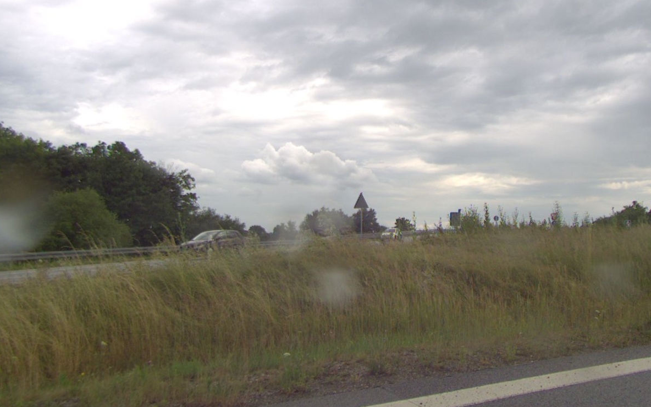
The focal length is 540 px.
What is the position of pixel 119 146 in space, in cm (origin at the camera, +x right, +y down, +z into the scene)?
(-2803, -748, 7550)

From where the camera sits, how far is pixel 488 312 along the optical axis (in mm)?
10126

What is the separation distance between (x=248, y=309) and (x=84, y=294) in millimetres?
2457

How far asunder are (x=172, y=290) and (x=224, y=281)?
0.99 metres

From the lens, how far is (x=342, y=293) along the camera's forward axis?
9.77 meters

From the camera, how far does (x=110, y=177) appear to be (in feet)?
238

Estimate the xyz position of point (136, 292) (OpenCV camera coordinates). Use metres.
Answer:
(-2.76, 1.27, 8.05)

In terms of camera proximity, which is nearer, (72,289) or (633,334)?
(633,334)

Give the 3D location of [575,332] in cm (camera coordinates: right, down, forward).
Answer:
(335, 165, 703)

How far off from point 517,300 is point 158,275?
6.98 metres

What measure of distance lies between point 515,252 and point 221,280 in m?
7.32

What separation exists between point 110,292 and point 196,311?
1.35 meters

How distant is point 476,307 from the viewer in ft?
33.4

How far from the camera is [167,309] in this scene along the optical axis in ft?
27.2

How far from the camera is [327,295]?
9359mm

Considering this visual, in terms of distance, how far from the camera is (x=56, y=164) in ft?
240

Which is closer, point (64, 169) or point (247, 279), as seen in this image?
point (247, 279)

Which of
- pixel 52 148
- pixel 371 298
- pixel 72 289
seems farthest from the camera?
pixel 52 148

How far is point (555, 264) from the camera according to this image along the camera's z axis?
506 inches

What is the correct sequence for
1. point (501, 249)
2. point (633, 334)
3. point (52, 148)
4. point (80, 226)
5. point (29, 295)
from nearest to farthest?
point (633, 334)
point (29, 295)
point (501, 249)
point (80, 226)
point (52, 148)

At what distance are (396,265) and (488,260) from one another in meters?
2.70

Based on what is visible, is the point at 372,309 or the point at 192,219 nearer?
the point at 372,309

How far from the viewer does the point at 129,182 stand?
73503 mm
